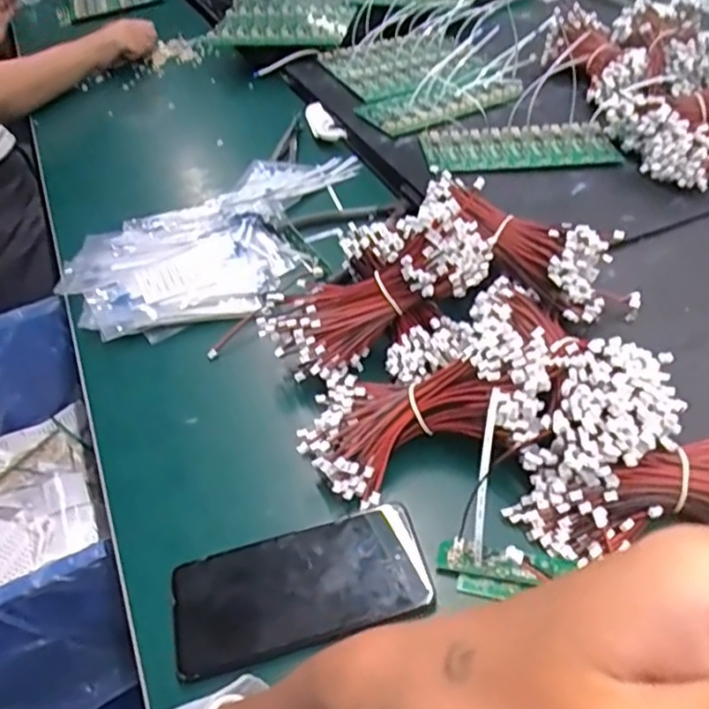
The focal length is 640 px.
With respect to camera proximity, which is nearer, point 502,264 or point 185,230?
point 502,264

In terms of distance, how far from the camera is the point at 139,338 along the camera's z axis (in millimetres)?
552

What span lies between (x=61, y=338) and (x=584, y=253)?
2.160ft

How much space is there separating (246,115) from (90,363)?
0.42 metres

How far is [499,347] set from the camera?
0.42 meters

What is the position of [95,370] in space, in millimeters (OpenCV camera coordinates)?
(-221, 14, 546)

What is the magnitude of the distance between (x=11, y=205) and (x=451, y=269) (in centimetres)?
70.7

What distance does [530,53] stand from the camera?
30.15 inches

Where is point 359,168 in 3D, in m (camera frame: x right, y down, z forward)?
(0.005, -0.206, 0.709)

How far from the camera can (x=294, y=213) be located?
2.110 feet

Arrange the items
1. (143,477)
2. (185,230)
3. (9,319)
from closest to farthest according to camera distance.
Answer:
(143,477) → (185,230) → (9,319)

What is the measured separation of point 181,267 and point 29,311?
33.2 cm

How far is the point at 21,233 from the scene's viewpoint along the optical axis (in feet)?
2.94

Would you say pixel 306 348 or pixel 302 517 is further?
pixel 306 348

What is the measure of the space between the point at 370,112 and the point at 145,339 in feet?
1.21

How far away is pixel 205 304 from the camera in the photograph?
56.1 cm

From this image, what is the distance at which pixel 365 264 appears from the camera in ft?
1.71

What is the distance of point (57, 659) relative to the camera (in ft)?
2.05

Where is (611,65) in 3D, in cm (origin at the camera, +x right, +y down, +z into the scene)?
(28.5, -32.0, 70.9)

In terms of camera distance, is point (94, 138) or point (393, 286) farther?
point (94, 138)

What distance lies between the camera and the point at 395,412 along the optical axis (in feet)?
1.42

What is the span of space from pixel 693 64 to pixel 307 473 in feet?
1.89

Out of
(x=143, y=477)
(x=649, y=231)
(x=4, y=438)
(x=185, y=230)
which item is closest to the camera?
(x=143, y=477)
